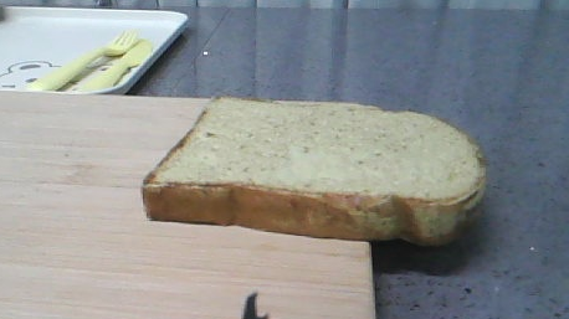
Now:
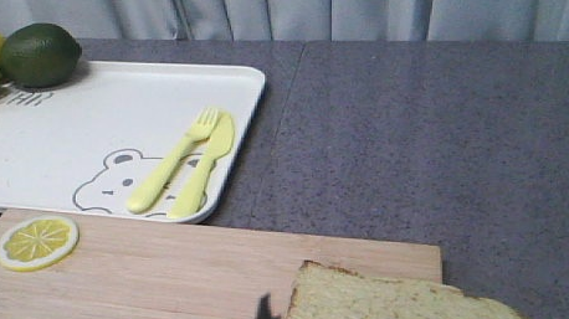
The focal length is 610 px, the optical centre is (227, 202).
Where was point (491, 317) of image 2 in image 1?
[411, 122]
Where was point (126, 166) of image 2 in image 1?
[31, 71]
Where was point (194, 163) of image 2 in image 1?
[105, 69]
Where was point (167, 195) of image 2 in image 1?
[73, 88]
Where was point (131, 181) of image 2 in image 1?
[35, 79]
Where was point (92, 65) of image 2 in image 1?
[8, 10]
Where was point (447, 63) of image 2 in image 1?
[367, 20]
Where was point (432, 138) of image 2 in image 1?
[353, 58]
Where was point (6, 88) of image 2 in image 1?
out of view
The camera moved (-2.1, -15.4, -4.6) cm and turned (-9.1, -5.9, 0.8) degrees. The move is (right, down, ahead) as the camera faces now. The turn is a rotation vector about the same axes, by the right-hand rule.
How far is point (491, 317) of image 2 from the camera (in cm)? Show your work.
Same point in image 1: (411, 122)
Lens distortion: small
With the camera's turn undone = (411, 122) rotated by (9.1, 5.9, -0.8) degrees = (488, 12)
Shift in y = 12 − 317 = -305 px
Pixels from centre = 12 − 202 = -190 px
Depth = (focal length × move down − pixels from centre × move ahead) / shift = (610 × (-15.4) − (-190) × (-4.6)) / (-305) = (-9394 − 874) / (-305) = -10268 / (-305) = 33.7 cm
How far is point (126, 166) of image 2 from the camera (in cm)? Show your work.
Same point in image 1: (31, 71)
Lens distortion: small
With the camera's turn undone = (31, 71) rotated by (9.1, 5.9, -0.8) degrees = (88, -27)
Shift in y = -27 − 166 = -193 px
Pixels from centre = -27 − 202 = -229 px
Depth = (focal length × move down − pixels from centre × move ahead) / shift = (610 × (-15.4) − (-229) × (-4.6)) / (-193) = (-9394 − 1053.4) / (-193) = -10447.4 / (-193) = 54.1 cm
